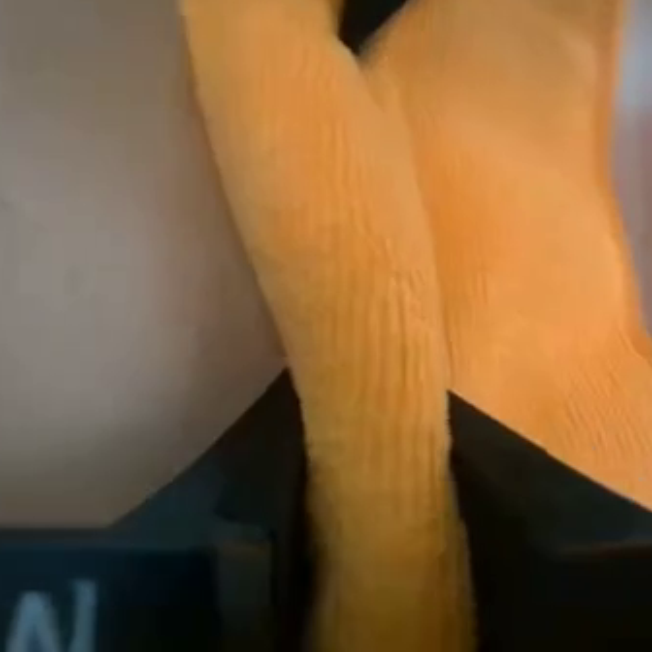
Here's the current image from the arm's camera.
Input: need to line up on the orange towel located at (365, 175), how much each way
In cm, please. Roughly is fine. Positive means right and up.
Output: +0, +4
